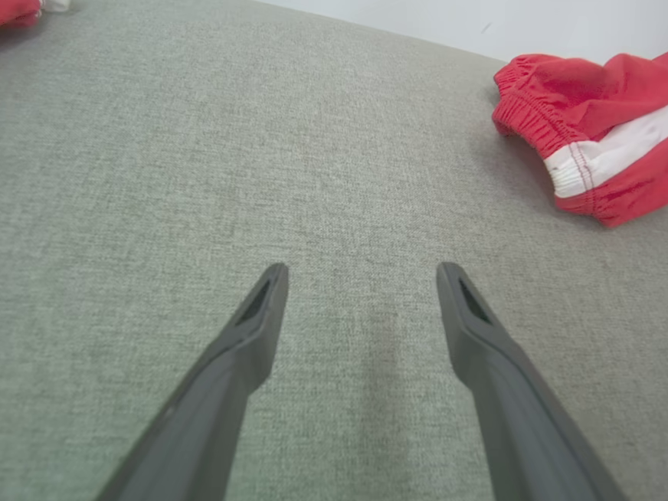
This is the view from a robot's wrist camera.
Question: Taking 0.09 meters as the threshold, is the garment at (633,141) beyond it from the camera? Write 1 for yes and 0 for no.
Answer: 1

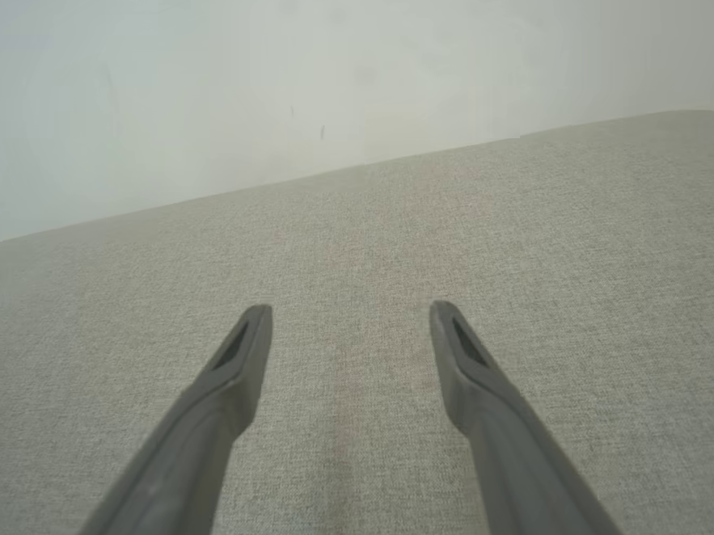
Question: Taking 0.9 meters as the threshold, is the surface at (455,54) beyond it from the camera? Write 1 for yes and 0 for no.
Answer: 0

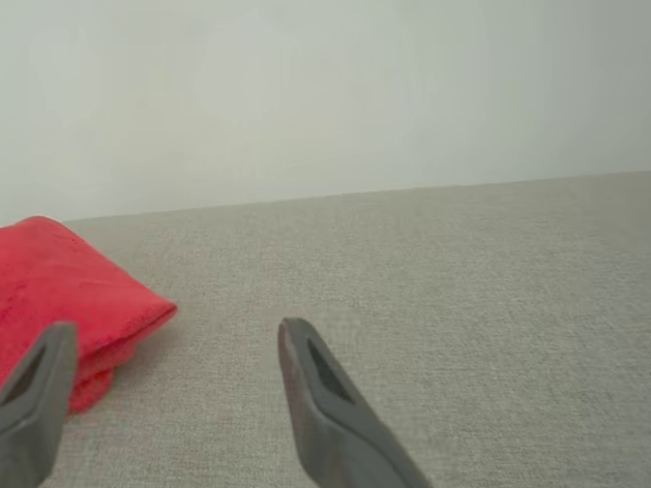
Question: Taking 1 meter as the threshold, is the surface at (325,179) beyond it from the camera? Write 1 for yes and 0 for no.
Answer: 0

